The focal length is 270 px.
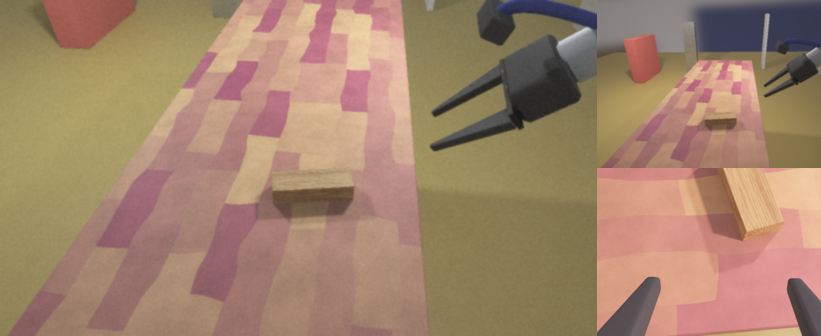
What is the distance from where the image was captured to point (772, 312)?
12.26 inches

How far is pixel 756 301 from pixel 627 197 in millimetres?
209

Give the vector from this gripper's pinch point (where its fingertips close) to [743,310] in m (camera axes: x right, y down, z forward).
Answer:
(0.032, 0.051, 0.173)

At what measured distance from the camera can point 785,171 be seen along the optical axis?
37.4cm

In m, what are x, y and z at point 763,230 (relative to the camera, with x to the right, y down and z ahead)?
(0.065, -0.025, 0.325)

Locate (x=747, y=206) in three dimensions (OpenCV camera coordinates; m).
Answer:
(0.045, -0.054, 0.322)

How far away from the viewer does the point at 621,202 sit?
0.355 m

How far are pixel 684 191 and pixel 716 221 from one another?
0.060 metres

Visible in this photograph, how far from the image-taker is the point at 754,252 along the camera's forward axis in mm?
335

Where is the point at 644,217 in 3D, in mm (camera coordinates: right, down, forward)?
(-81, -44, 349)

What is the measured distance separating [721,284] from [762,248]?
0.069 meters

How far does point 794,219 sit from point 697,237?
12.8cm

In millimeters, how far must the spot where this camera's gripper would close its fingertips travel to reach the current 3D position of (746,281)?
189

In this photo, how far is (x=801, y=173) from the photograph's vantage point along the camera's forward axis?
0.374 metres

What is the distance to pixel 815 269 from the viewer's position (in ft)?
1.079

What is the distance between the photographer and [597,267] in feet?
1.072

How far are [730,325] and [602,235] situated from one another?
0.619ft

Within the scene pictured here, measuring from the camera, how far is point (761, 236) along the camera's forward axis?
0.342m

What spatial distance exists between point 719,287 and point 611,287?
0.407 ft

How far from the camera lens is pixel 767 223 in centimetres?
31.4
